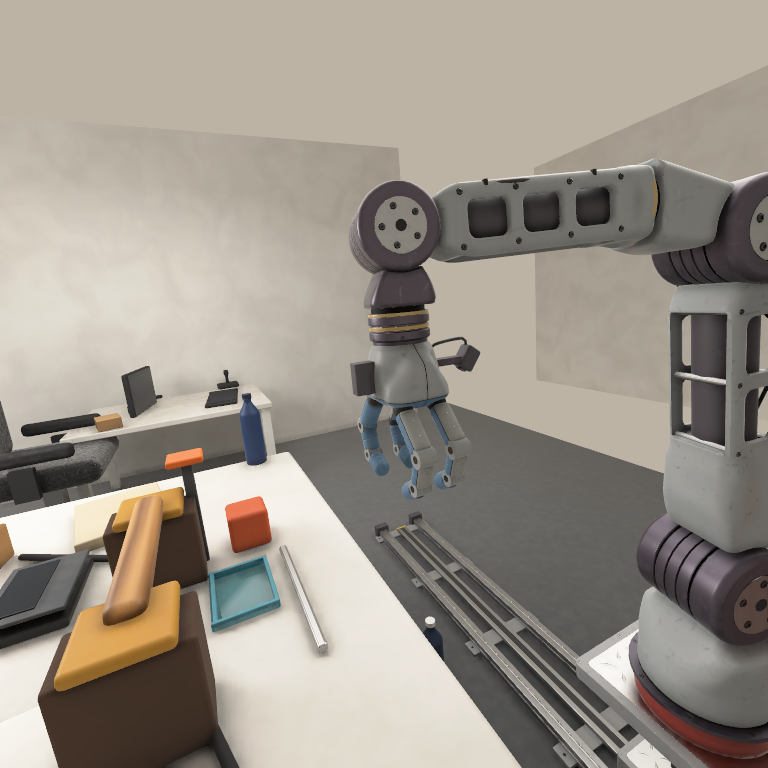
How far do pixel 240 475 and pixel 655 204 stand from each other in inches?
52.88

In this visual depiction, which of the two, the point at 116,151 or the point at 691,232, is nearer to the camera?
the point at 691,232

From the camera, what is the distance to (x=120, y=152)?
10.379 ft

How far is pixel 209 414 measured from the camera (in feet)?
8.909

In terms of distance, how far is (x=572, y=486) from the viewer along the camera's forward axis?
2.647 m

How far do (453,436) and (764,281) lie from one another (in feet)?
1.196

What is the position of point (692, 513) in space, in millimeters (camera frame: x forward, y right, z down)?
(507, 387, 162)

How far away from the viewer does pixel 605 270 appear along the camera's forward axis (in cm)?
457.0

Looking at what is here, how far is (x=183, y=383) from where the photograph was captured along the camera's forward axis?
359.0 cm

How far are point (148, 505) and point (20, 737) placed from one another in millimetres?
335

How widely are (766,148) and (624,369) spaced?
2.198 metres

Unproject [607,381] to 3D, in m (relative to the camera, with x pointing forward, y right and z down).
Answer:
(4.774, 2.636, -0.029)

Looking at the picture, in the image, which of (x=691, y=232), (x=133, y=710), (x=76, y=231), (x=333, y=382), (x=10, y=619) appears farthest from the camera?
(x=333, y=382)

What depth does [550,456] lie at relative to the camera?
3144 millimetres

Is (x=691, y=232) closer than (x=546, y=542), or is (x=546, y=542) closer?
(x=691, y=232)

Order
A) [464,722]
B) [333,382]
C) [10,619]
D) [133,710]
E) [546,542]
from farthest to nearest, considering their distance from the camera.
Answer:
1. [333,382]
2. [546,542]
3. [10,619]
4. [464,722]
5. [133,710]

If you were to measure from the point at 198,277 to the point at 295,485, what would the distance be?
2897 mm

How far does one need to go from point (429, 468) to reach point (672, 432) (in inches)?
14.83

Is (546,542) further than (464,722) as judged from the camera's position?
Yes

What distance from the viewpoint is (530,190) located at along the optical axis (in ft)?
1.193

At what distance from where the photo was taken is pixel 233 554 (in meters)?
0.934

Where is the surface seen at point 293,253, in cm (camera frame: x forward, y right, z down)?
(383.1, -85.6, -123.5)

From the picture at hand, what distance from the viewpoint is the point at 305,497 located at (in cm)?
118.4
